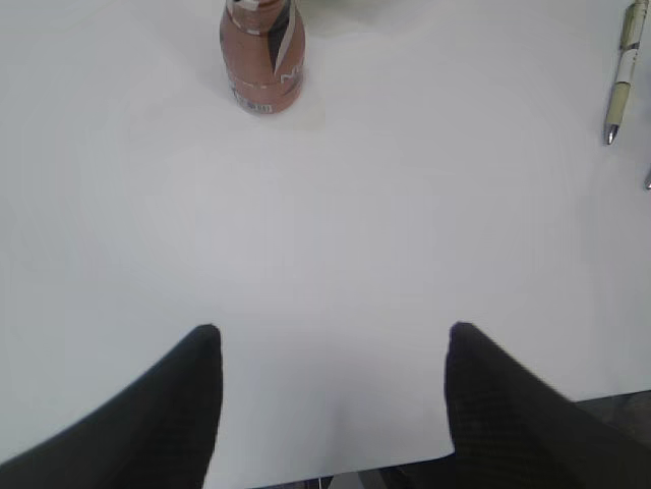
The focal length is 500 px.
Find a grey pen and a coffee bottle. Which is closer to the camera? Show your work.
Grey pen: pixel (625, 71), depth ~ 42.9 cm
Coffee bottle: pixel (260, 31), depth ~ 29.8 cm
Depths: 29.8 < 42.9
Closer to the camera: coffee bottle
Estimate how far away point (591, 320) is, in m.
0.393
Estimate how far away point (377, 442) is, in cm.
36.1
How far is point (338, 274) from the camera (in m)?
0.380
